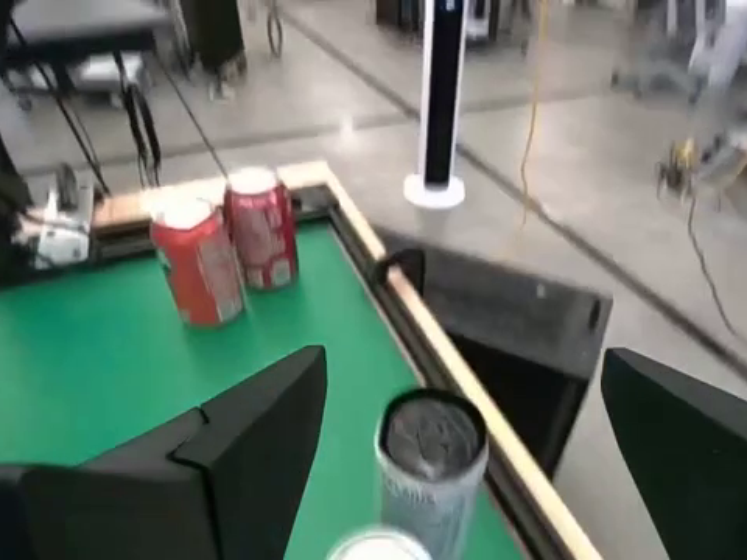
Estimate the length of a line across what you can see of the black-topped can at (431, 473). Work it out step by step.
Actual size ≈ 5.1 cm
Opposite edges: (376, 458), (479, 486)
Size in pixels = √((479 − 376)² + (486 − 458)²) = 107 px
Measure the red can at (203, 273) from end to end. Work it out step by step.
Actual size ≈ 12.2 cm
Opposite edges: (178, 204), (222, 322)
Size in pixels = √((222 − 178)² + (322 − 204)²) = 126 px
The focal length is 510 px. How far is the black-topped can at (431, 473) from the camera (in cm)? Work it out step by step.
Depth = focal length × actual size ÷ size in pixels = 510 × 5.1 ÷ 107 = 24.3 cm
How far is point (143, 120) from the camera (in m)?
1.462
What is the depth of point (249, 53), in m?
4.298
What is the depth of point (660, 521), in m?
0.086
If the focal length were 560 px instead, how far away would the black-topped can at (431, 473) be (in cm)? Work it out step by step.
Depth = focal length × actual size ÷ size in pixels = 560 × 5.1 ÷ 107 = 26.7 cm
